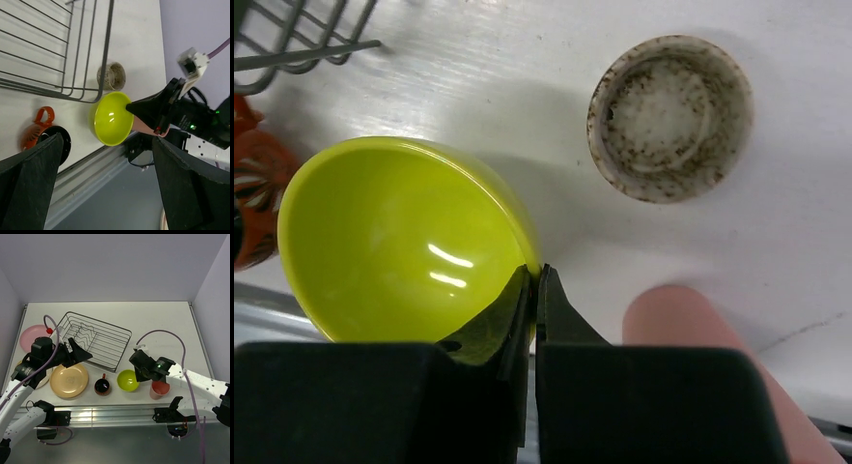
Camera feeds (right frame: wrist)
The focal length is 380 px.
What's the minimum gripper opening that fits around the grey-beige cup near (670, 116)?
Close to 7.0 centimeters.
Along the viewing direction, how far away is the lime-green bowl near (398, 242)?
Close to 18.5 centimeters.
